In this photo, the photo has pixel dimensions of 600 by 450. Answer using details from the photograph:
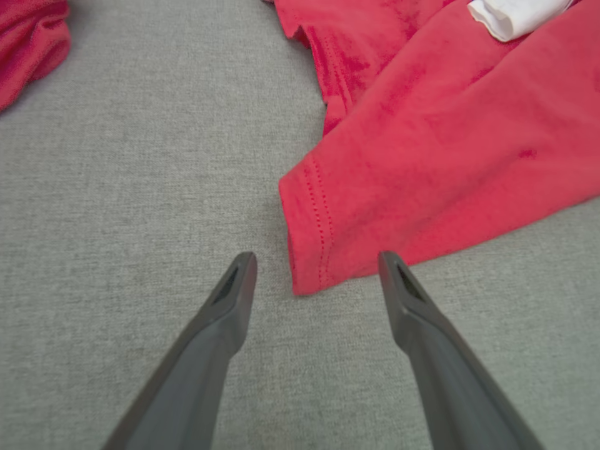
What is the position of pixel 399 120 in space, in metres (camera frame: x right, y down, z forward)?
(0.051, -0.053, 0.154)

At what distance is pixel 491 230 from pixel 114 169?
0.192 meters

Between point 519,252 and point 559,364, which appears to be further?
point 519,252

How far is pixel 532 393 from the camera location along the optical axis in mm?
133

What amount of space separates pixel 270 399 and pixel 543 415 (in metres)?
0.124

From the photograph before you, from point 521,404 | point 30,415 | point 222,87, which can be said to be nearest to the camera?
point 30,415

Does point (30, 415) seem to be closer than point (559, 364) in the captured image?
Yes

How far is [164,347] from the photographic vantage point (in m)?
0.123

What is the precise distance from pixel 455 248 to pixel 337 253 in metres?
0.067

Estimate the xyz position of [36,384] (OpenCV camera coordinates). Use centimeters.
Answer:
(-9.4, 5.7, 11.4)

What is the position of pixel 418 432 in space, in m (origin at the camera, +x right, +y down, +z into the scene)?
(0.048, 0.085, 0.123)

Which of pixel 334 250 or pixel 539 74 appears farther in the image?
pixel 539 74

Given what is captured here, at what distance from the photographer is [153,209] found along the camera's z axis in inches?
5.70

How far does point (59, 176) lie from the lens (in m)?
0.148

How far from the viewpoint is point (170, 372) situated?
65 millimetres

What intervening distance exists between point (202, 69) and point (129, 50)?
47 mm

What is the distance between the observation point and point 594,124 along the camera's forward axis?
0.670 ft

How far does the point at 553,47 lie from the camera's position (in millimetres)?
212

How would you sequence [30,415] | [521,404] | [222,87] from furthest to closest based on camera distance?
1. [222,87]
2. [521,404]
3. [30,415]

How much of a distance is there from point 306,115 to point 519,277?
148mm

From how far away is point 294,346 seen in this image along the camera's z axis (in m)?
0.129

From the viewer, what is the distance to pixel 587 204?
181 mm

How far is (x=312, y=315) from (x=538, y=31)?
0.895 ft
